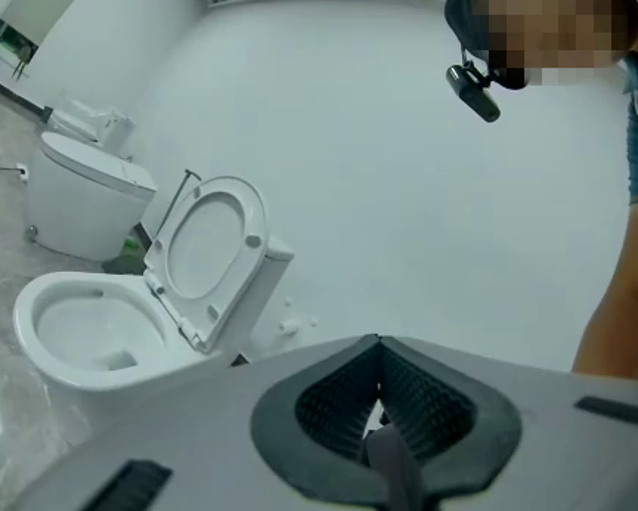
Seen from the camera, the spot at pixel (x=380, y=330) lies at a depth of 825 mm.
A straight line from the spot at pixel (x=299, y=74) to the spot at pixel (x=256, y=112) would be 364 mm long.
As the crow flies, the spot at pixel (x=268, y=136) to the spot at pixel (x=374, y=271) is 938 mm.
The depth of the spot at pixel (x=268, y=136) minus the depth of the spot at pixel (x=374, y=271) comes out to 309 mm.
